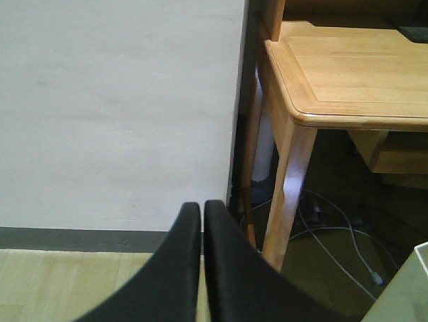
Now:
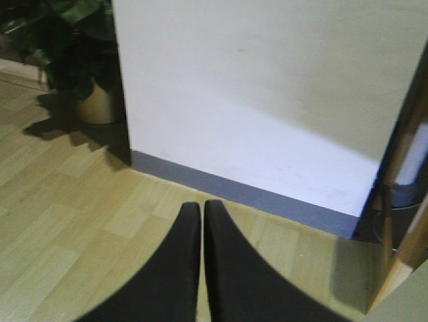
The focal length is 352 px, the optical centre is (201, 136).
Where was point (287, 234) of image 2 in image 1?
hidden
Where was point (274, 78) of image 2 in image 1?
[93, 109]
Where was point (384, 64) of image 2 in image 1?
[205, 78]
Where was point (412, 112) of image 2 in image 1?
[250, 113]
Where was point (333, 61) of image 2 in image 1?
[153, 81]
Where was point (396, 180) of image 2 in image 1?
[253, 178]
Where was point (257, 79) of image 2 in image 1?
[73, 114]
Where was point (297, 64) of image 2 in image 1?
[114, 90]
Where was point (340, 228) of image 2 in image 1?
hidden
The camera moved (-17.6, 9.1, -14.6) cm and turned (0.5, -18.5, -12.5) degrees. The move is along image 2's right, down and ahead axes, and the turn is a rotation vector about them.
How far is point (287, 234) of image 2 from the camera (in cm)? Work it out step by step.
Match in image 1: hidden, so can't triangulate
Depth by eye ≈ 126.4 cm
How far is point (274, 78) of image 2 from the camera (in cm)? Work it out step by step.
Match in image 1: (93, 109)
Lens distortion: small
Corrected for the turn = (93, 109) rotated by (-0.5, 18.5, 12.5) degrees = (217, 103)
Parallax in x = 217 - 274 = -57 px
Pixels from centre = 217 - 201 = 16 px
Depth = (focal length · move right - pixels from centre · move ahead) / parallax = (352 · (-17.6) - 16 · (-14.6)) / (-57) = (-6195.2 - (-233.6)) / (-57) = -5961.6 / (-57) = 104.6 cm
